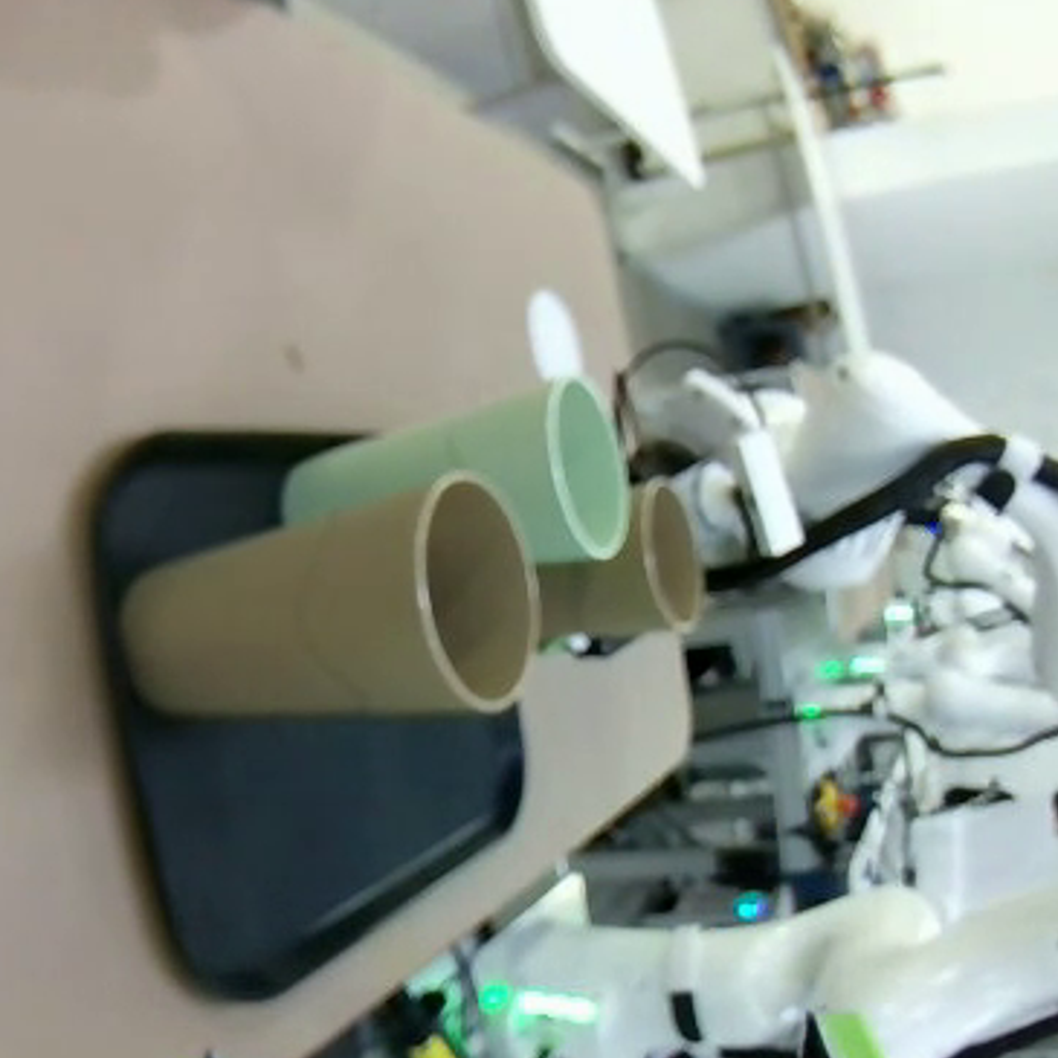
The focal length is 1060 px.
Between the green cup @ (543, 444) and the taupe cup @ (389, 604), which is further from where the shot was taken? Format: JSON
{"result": "green cup"}
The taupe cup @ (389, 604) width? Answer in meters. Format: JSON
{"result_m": 0.072}
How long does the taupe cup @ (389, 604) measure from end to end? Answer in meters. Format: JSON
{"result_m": 0.167}
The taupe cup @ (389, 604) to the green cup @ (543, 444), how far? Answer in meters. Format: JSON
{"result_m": 0.138}
